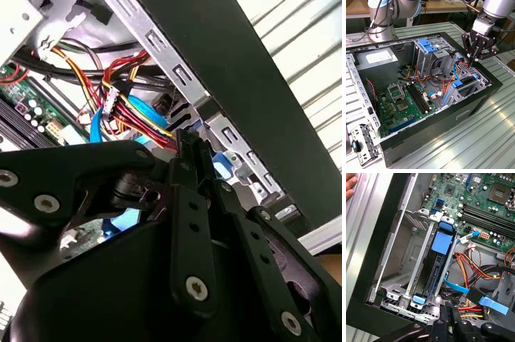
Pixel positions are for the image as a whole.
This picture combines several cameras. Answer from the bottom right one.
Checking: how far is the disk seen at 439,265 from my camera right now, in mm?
Close to 195mm.

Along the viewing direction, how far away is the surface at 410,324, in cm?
10.5cm or so.

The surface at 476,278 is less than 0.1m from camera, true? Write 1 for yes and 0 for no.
0

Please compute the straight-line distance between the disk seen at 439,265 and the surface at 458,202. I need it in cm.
Close to 20.2cm.

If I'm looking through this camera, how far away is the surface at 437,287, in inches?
Roughly 7.9in.

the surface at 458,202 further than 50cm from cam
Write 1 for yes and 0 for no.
0

